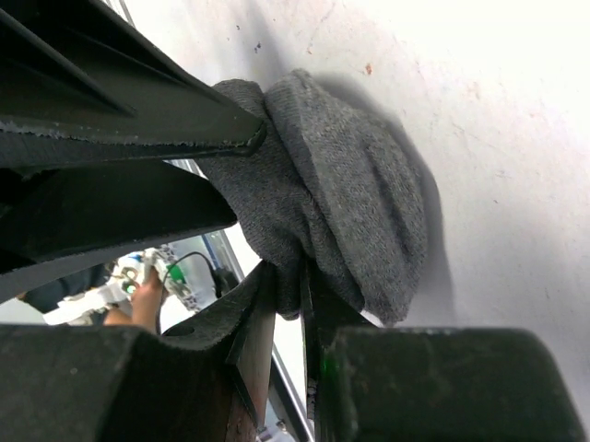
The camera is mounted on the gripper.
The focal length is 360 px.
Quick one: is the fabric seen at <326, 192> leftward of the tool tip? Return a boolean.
False
